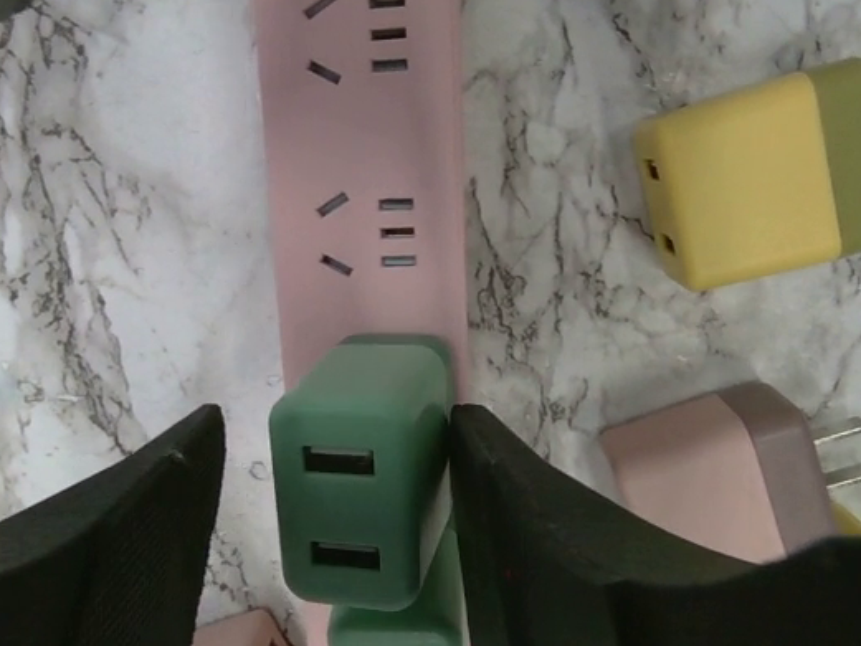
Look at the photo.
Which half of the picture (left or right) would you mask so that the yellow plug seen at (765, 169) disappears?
right

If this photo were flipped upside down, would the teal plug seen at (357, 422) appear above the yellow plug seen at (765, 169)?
yes

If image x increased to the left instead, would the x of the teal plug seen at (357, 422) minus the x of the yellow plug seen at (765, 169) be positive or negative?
positive

